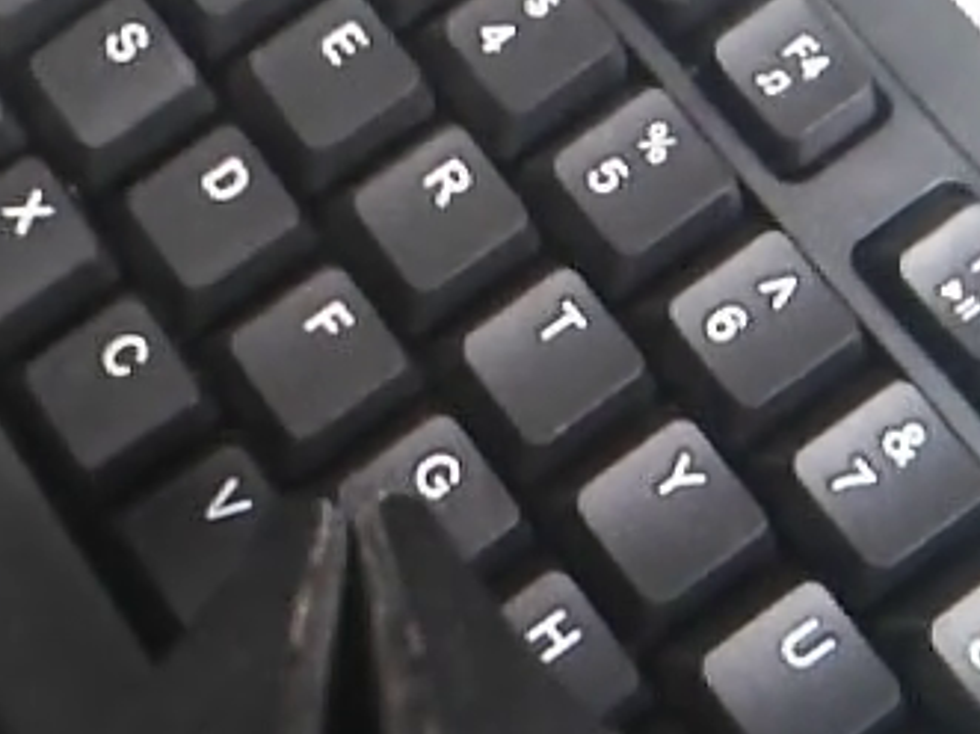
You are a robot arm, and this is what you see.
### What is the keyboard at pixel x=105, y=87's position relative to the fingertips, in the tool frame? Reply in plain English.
Should be 1.0 inches to the left, 1.5 inches up and 2.1 inches forward.

